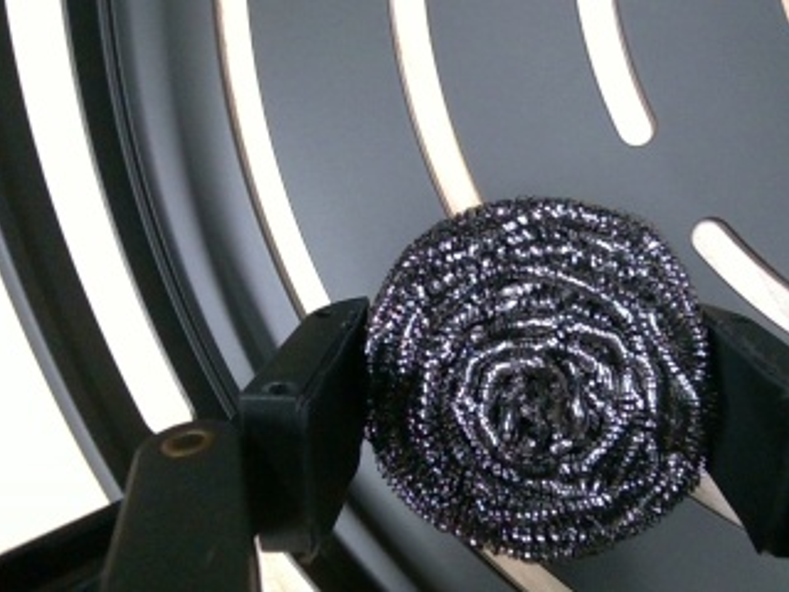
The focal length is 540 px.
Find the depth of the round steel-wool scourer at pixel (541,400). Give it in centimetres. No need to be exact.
7 centimetres
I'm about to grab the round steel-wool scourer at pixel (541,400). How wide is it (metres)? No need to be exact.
0.04 metres
